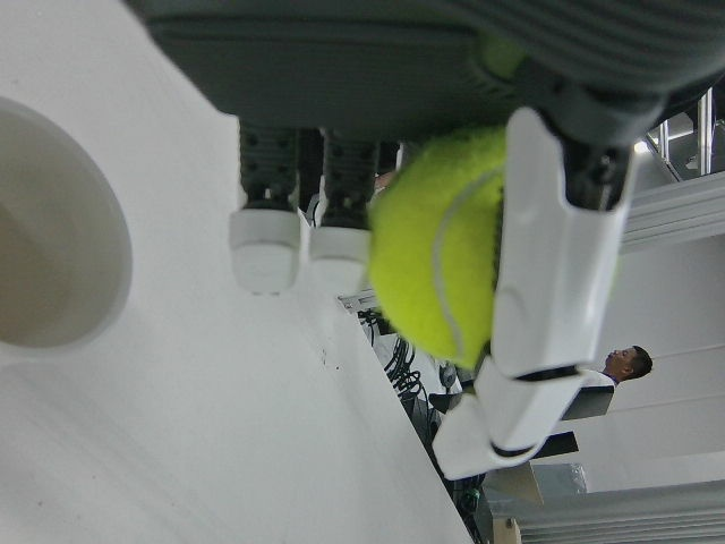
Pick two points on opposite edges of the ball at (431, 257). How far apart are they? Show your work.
True size: about 5.1 cm
Edge pixels: (424, 351), (441, 138)
Size in pixels = sqrt((441 - 424)^2 + (351 - 138)^2) = 214 px
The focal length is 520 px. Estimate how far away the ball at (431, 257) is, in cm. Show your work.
Distance from the camera = focal length * true size / size in pixels = 520 * 5.1 / 214 = 12.4 cm
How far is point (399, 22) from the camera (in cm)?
7.5
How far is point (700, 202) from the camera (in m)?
0.54
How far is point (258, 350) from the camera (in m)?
0.48
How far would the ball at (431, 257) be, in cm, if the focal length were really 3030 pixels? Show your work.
Distance from the camera = focal length * true size / size in pixels = 3030 * 5.1 / 214 = 72.2 cm
